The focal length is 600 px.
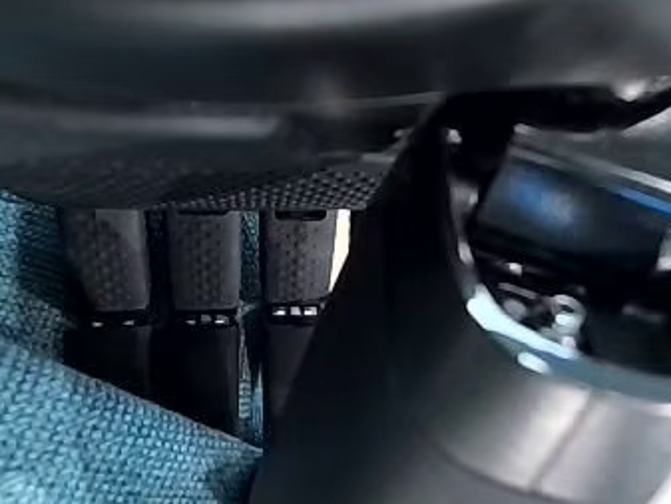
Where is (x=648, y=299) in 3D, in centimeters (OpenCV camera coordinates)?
(3.4, 0.5, 6.9)

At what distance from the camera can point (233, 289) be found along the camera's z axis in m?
0.11

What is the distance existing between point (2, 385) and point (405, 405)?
5.6cm

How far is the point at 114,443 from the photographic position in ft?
0.26

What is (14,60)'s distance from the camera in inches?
1.98

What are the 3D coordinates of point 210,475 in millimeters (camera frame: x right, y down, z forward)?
(-20, 36, 94)

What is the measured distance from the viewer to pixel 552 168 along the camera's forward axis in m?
0.06

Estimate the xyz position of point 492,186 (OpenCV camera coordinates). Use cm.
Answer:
(1.6, -0.7, 6.3)

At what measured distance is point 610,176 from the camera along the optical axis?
2.50 inches

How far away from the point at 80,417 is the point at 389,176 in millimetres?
52

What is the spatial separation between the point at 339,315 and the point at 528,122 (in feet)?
0.09

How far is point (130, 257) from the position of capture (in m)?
0.10

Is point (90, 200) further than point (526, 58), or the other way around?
point (90, 200)

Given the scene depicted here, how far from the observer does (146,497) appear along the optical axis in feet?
0.28

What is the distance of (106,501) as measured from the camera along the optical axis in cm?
8.0

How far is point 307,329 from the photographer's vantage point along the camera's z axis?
12.0 centimetres

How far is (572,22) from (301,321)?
0.08m

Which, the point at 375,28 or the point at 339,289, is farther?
the point at 339,289

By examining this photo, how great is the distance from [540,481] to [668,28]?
40 millimetres
